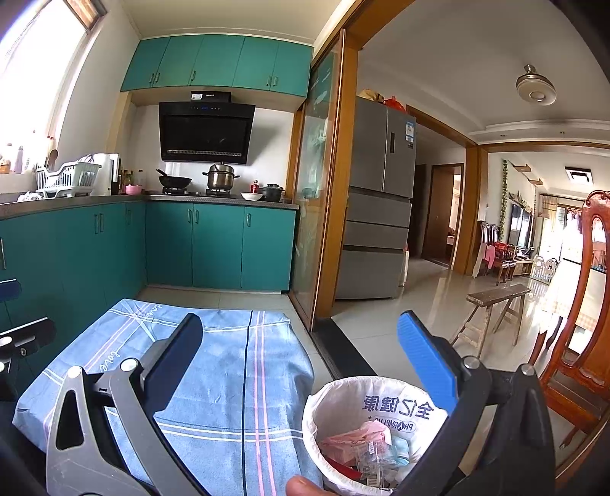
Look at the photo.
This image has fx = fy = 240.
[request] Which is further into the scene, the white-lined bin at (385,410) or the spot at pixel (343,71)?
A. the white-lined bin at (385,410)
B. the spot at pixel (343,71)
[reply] B.
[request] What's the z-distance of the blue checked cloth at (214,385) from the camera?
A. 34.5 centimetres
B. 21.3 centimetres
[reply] A.
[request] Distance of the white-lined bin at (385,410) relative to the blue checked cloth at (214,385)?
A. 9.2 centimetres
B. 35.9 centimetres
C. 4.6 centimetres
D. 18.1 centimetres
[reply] B.
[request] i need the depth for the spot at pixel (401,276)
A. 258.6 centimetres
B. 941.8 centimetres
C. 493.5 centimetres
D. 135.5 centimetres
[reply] A.
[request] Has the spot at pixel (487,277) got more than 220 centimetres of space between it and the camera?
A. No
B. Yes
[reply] B.
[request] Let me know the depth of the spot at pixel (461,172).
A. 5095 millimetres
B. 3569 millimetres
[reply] B.
